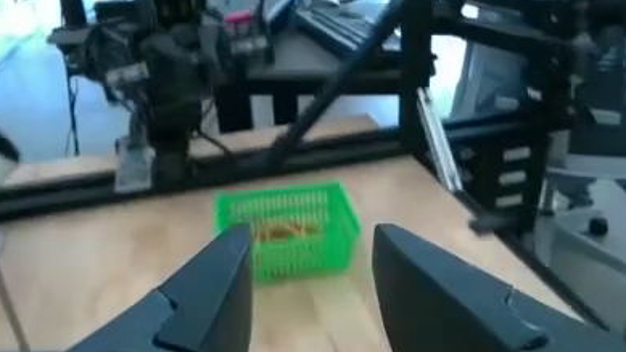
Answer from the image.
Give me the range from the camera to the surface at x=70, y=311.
About 20.8 inches from the camera.

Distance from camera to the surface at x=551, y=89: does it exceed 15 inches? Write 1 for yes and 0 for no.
1

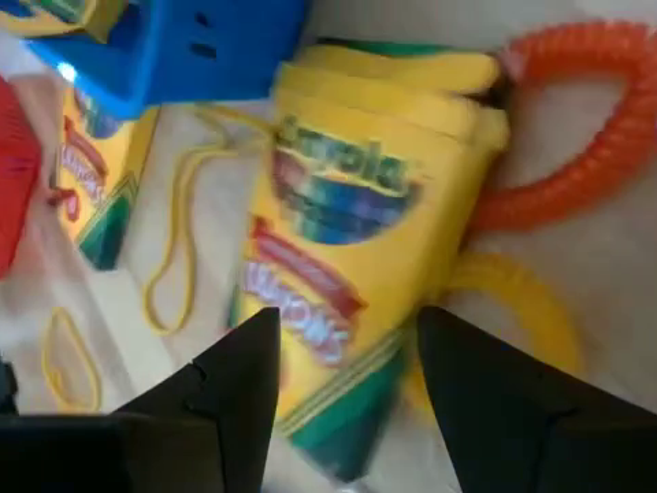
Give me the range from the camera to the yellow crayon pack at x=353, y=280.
About 4.4 inches from the camera.

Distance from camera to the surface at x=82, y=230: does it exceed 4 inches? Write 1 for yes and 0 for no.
1

